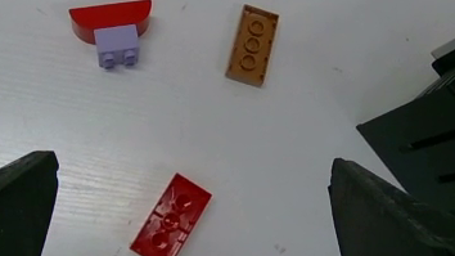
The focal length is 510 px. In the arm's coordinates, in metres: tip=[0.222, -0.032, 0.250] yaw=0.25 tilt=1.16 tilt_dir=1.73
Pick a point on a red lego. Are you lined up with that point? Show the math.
Red lego: pixel (161, 239)
Spot straight below the gripper: (141, 217)
Error right in the image: about 0.013 m
Error up in the image: about -0.017 m
Image right, in the arm's axes = (cos(yaw), sin(yaw)) = (cos(0.25), sin(0.25)) = (0.969, 0.247)
Image up, in the arm's axes = (-sin(yaw), cos(yaw)) = (-0.247, 0.969)
Move = error right * image right + error up * image up = 0.013 * (0.969, 0.247) + (-0.017) * (-0.247, 0.969) = (0.017, -0.013) m
New position = tip + move = (0.222, -0.032) + (0.017, -0.013) = (0.239, -0.045) m
Distance to move = sqrt(0.017^2 + (-0.013)^2) = 0.021 m
Lined up (within 0.02 m)? 0.021 >= 0.02, so no
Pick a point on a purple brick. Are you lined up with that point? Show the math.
Purple brick: pixel (117, 44)
Spot straight below the gripper: (141, 217)
Error right in the image: about -0.025 m
Error up in the image: about 0.124 m
Image right, in the arm's axes = (cos(yaw), sin(yaw)) = (cos(0.25), sin(0.25)) = (0.969, 0.247)
Image up, in the arm's axes = (-sin(yaw), cos(yaw)) = (-0.247, 0.969)
Move = error right * image right + error up * image up = -0.025 * (0.969, 0.247) + 0.124 * (-0.247, 0.969) = (-0.055, 0.114) m
New position = tip + move = (0.222, -0.032) + (-0.055, 0.114) = (0.167, 0.082) m
Distance to move = sqrt((-0.055)^2 + 0.114^2) = 0.127 m
Lined up (within 0.02 m)? 0.127 >= 0.02, so no
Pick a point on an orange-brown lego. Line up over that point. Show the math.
Orange-brown lego: pixel (257, 25)
Spot straight below the gripper: (141, 217)
Error right in the image: about 0.089 m
Error up in the image: about 0.159 m
Image right, in the arm's axes = (cos(yaw), sin(yaw)) = (cos(0.25), sin(0.25)) = (0.969, 0.247)
Image up, in the arm's axes = (-sin(yaw), cos(yaw)) = (-0.247, 0.969)
Move = error right * image right + error up * image up = 0.089 * (0.969, 0.247) + 0.159 * (-0.247, 0.969) = (0.047, 0.176) m
New position = tip + move = (0.222, -0.032) + (0.047, 0.176) = (0.269, 0.144) m
Distance to move = sqrt(0.047^2 + 0.176^2) = 0.182 m
Lined up before the move (within 0.02 m)? 0.182 >= 0.02, so no
